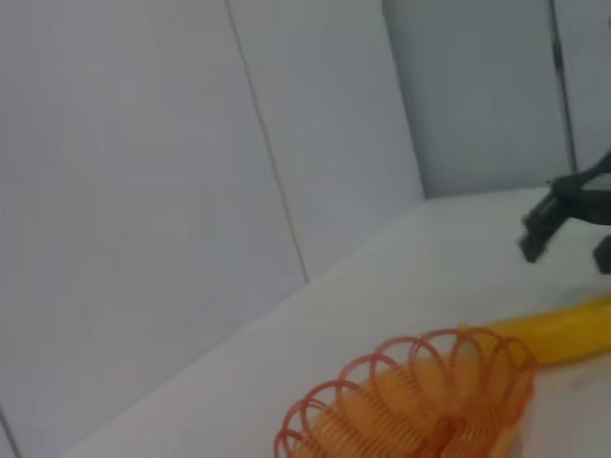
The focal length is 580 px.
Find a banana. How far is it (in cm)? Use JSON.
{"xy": [563, 329], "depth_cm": 42.7}
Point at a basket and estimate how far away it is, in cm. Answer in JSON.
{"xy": [420, 402], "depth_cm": 39.0}
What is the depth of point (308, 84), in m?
0.80
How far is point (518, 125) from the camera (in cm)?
91.0
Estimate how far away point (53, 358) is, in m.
0.51
